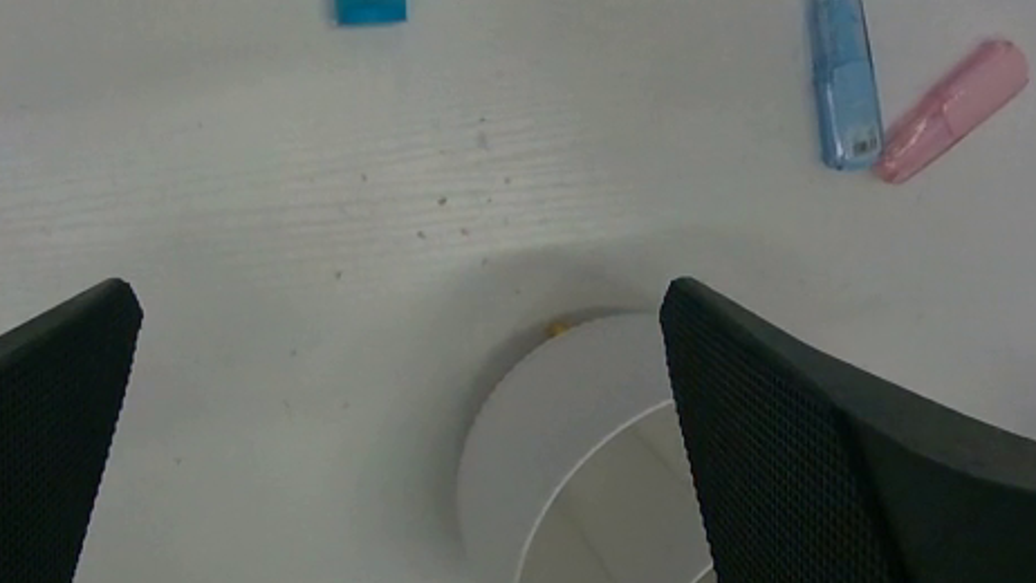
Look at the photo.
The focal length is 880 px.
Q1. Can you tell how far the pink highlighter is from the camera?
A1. about 39.3 cm

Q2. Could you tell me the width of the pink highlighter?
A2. about 2.7 cm

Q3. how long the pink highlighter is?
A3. about 8.6 cm

